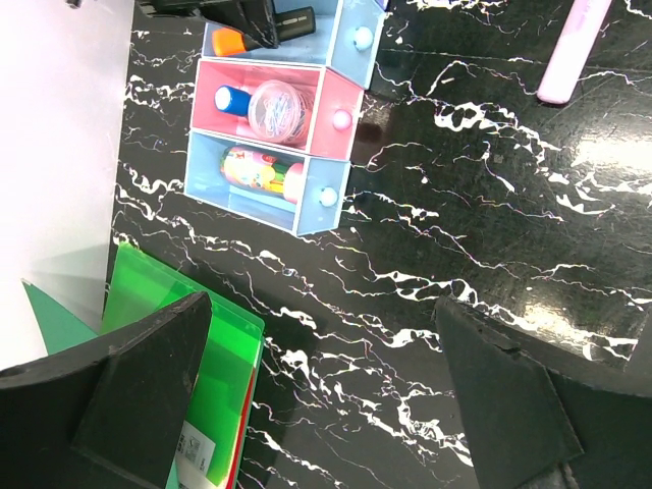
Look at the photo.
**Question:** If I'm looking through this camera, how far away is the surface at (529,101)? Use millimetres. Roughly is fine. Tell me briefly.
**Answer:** Estimated at 325 mm.

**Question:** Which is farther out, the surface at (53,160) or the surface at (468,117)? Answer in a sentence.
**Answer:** The surface at (53,160) is more distant.

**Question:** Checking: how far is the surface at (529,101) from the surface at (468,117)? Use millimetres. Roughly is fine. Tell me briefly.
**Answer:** Straight line: 49 mm.

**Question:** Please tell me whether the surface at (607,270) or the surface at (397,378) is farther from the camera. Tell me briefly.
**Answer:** The surface at (397,378), by depth.

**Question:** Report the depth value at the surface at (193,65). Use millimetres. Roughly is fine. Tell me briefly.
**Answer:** About 529 mm.

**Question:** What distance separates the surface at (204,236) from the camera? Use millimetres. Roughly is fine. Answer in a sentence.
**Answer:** The surface at (204,236) sits about 544 mm away.

